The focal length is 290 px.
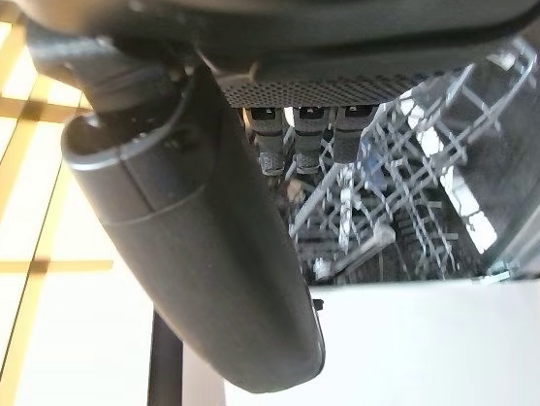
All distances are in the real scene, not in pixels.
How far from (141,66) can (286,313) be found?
0.062 m

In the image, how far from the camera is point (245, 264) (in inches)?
2.49

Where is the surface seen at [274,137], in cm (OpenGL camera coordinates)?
(0.3, 3.3, -15.3)

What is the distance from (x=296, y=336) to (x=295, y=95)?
0.225 ft

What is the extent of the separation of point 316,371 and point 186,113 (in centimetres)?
9.0

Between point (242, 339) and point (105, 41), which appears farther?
point (242, 339)

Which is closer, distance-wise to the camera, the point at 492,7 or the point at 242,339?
the point at 492,7

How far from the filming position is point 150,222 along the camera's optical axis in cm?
5.4

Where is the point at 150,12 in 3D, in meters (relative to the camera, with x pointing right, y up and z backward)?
(-0.018, 0.028, -0.046)

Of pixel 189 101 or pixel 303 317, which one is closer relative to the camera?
pixel 189 101

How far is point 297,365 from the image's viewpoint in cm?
8.6

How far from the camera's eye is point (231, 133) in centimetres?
5.9

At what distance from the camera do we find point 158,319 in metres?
0.305

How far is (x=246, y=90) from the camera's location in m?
0.081

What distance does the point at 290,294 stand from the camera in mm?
75

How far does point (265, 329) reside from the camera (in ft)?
0.240

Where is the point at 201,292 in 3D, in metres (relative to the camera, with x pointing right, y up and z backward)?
(-0.015, -0.019, -0.063)

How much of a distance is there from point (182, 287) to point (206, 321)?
0.011 metres

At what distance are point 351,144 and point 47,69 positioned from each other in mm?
137

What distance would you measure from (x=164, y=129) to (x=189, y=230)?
18mm

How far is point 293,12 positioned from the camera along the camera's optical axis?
1.88 inches
